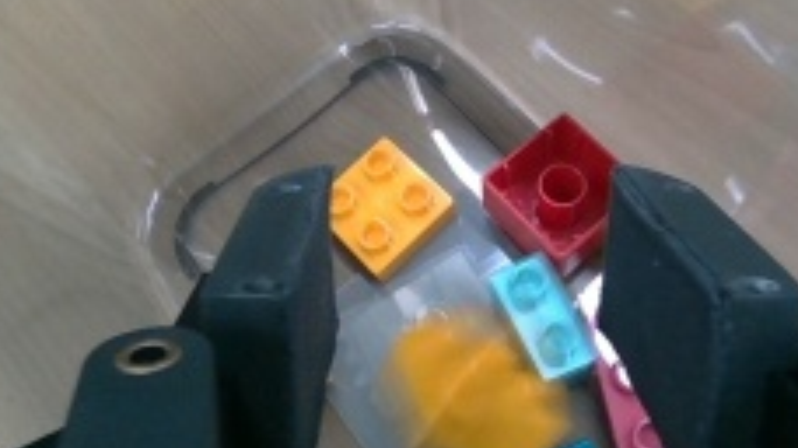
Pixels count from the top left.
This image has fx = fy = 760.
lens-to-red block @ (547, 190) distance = 20.9 centimeters.
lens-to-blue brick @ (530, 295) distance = 19.8 centimeters.
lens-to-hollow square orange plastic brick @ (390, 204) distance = 22.6 centimeters.
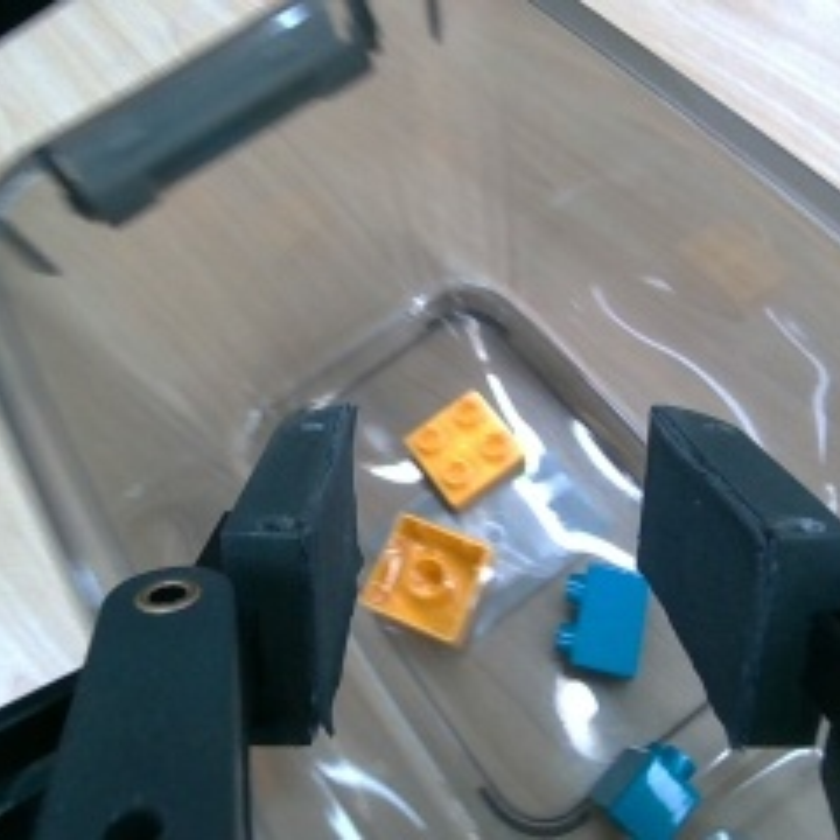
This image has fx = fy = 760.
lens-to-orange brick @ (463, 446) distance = 26.5 centimeters.
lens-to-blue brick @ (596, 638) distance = 22.7 centimeters.
